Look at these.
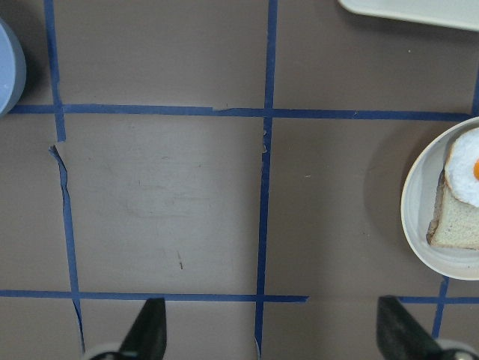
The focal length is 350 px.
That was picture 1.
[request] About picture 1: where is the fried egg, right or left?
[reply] Right.
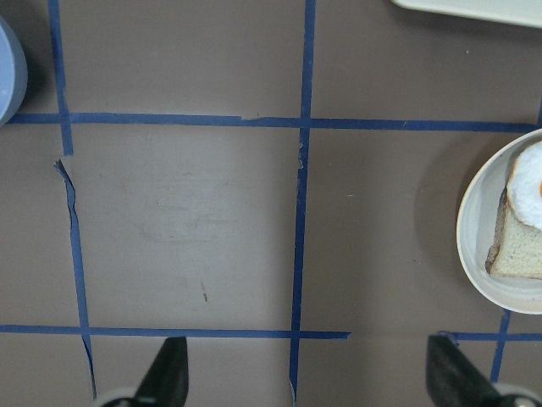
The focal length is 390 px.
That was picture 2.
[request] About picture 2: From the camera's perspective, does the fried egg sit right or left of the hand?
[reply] Right.
